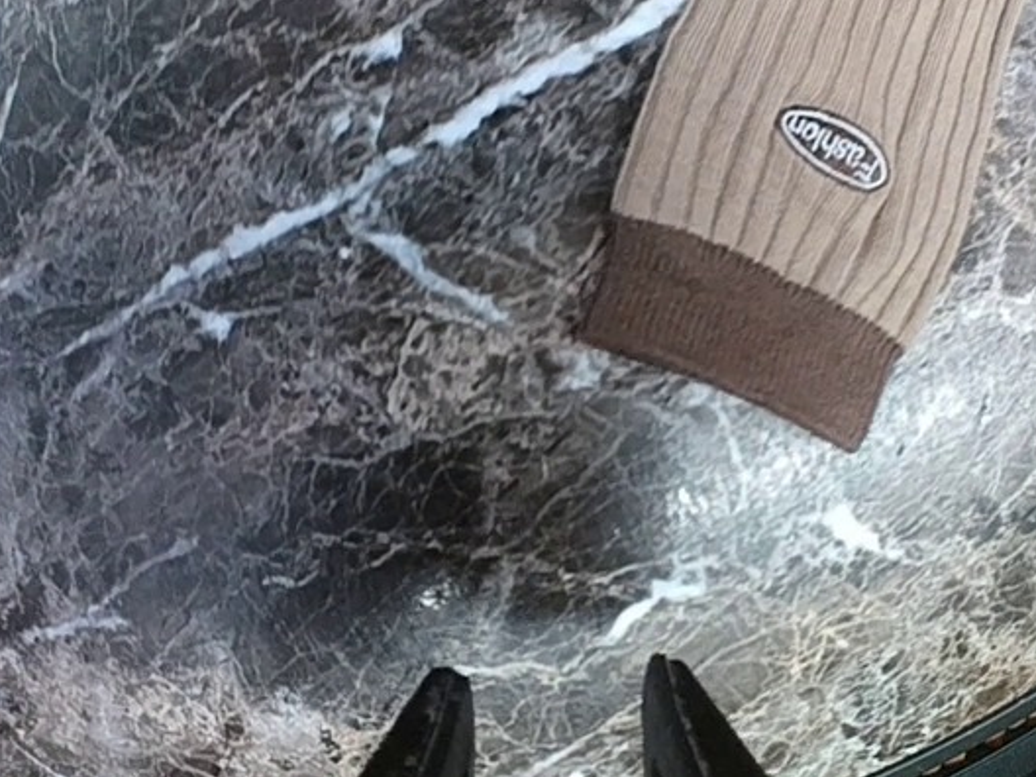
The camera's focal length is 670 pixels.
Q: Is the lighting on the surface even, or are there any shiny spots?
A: The lighting is uneven, with bright glare and reflections on the glossy surface toward the lower right.
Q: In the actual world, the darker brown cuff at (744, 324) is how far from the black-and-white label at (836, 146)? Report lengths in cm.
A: Between the darker brown cuff at (744, 324) and the black-and-white label at (836, 146), the distance is 4.6 cm.
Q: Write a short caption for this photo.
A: A tan ribbed knit item with a brown band lies on a dark marbled surface above two black gripper tips.
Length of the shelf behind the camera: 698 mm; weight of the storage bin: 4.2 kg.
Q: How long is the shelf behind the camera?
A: The shelf behind the camera is 698 mm long.
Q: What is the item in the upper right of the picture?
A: A ribbed knit garment piece, possibly a sock
